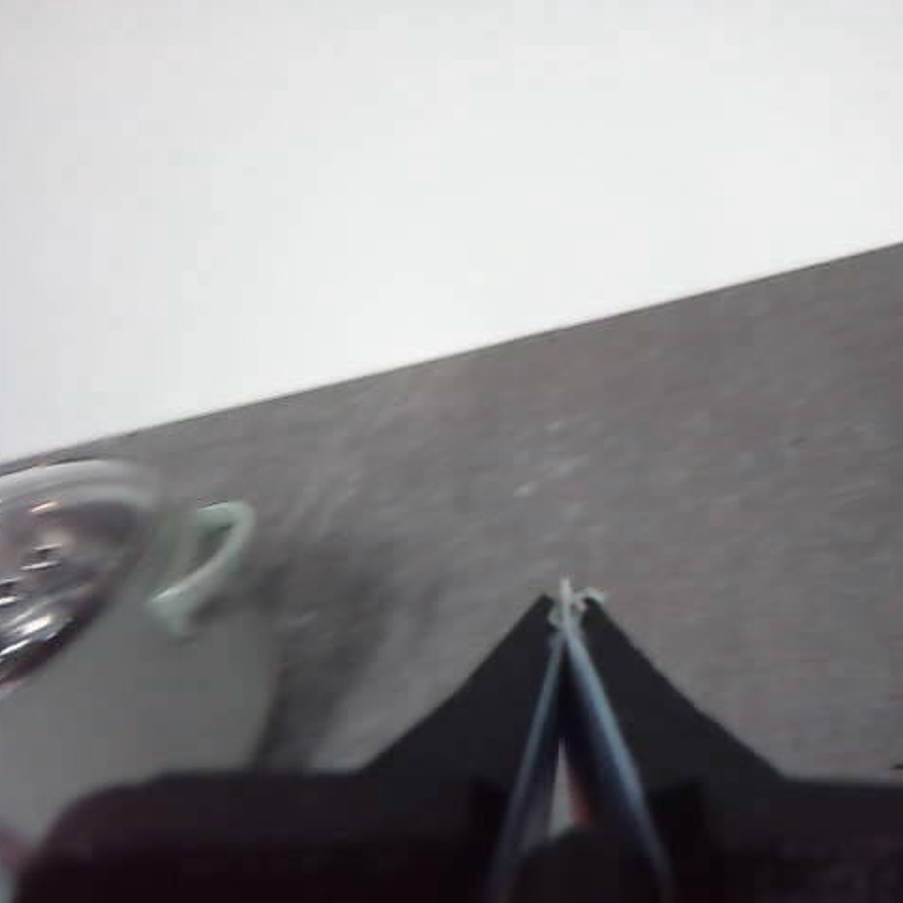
The lid lies roughly 17.1 inches from the fingertips.
